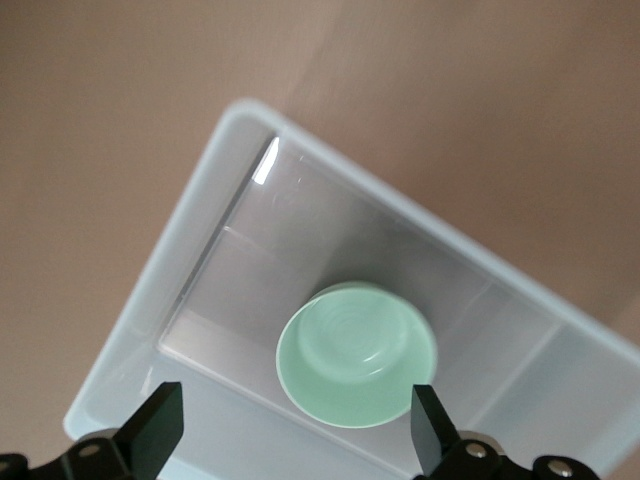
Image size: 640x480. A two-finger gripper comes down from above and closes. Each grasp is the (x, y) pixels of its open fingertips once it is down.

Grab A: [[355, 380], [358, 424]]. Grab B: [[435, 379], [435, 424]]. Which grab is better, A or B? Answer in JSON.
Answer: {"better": "A", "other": "misses"}

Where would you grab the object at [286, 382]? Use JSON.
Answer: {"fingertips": [[395, 349], [439, 343]]}

